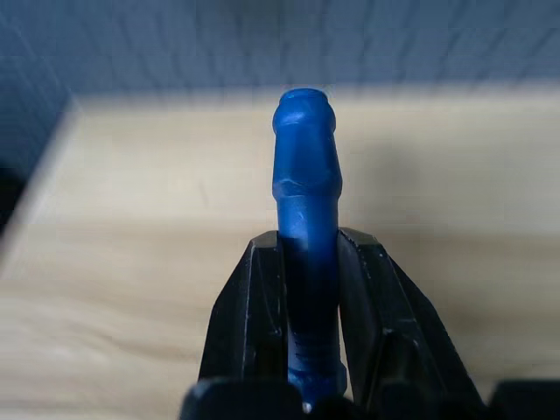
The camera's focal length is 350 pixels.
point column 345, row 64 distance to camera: 232 mm.
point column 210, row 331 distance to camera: 66 mm.
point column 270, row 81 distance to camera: 248 mm.
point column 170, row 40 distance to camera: 227 mm.
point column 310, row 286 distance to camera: 91 mm.
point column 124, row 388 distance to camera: 182 mm.
